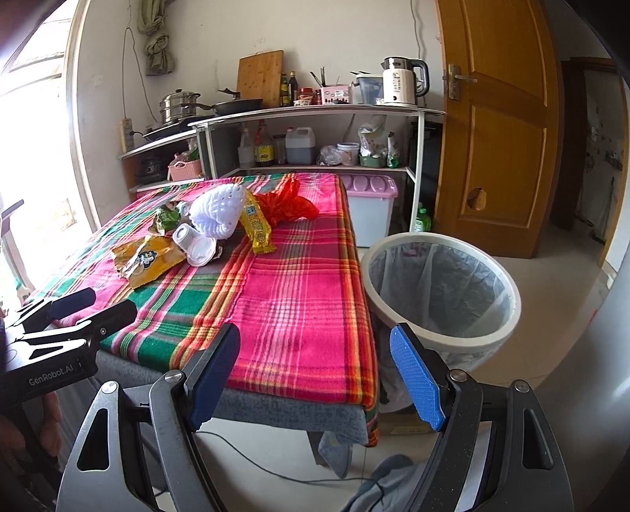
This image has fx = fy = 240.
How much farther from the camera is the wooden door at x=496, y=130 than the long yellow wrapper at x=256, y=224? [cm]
Roughly 49.9 centimeters
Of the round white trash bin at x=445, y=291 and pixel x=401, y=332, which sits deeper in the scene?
The round white trash bin at x=445, y=291
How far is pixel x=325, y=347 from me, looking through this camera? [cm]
Roughly 16.8 centimeters
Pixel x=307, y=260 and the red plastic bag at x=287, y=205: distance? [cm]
Roughly 10.4 centimeters
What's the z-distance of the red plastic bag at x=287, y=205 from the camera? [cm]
Roughly 32.5 centimeters
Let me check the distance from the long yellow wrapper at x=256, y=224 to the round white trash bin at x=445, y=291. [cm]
Roughly 35.6 centimeters
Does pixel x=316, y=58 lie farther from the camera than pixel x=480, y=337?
Yes
